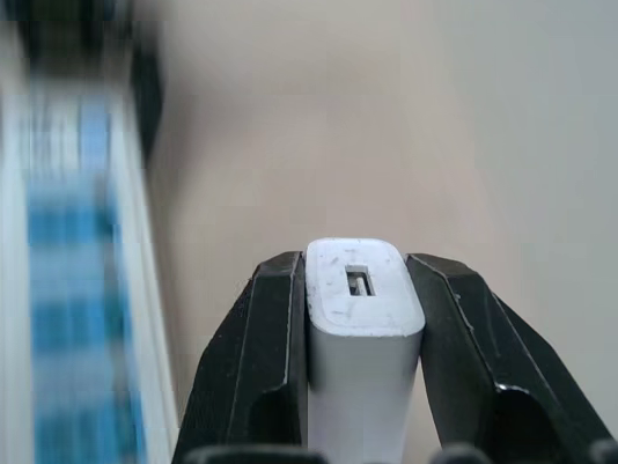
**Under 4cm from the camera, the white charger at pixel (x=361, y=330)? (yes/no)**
no

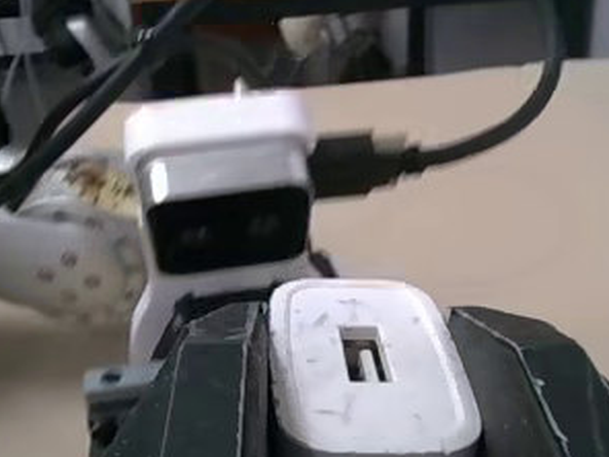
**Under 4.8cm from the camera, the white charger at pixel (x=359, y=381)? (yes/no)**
no

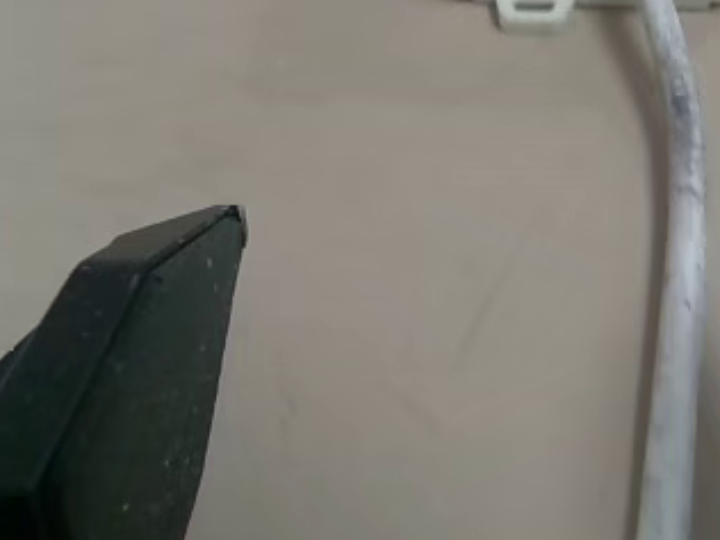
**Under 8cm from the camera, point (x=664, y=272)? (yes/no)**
no

